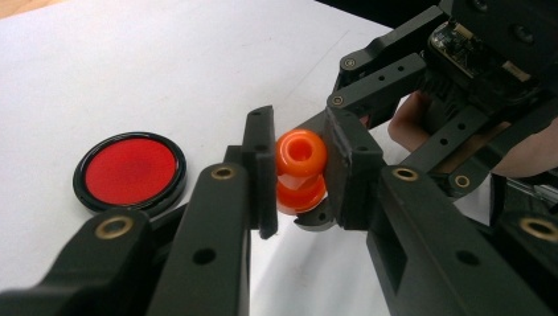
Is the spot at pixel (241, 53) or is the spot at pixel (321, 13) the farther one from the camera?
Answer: spot at pixel (321, 13)
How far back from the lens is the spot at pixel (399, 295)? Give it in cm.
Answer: 6.5
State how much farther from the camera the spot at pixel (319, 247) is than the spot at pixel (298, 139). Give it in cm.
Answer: 8.6
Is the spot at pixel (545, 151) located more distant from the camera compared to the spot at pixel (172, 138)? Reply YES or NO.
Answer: NO
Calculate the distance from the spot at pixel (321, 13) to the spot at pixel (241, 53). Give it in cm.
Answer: 17.9
